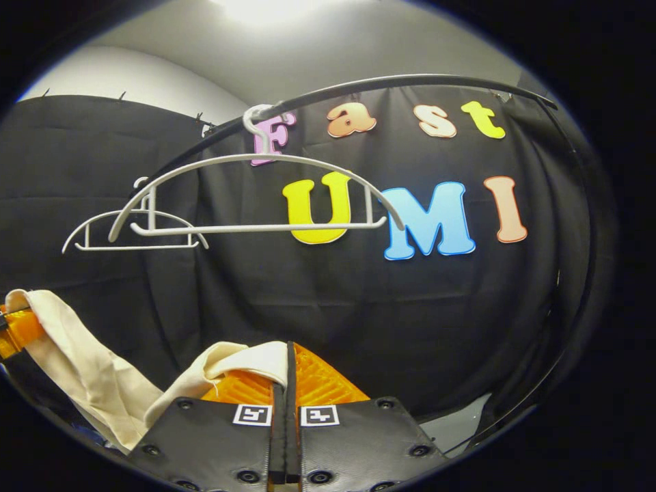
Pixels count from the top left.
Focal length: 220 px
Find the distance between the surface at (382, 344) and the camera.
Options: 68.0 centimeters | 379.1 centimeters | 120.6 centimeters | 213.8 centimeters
68.0 centimeters
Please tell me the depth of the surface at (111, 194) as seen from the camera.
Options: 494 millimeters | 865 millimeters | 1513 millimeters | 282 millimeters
494 millimeters
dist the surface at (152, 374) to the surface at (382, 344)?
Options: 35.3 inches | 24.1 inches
35.3 inches
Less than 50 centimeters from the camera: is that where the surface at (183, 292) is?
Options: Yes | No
No
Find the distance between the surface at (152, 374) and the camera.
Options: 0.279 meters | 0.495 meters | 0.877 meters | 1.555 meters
0.495 meters
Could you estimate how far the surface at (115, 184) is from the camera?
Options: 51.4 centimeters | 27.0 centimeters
51.4 centimeters
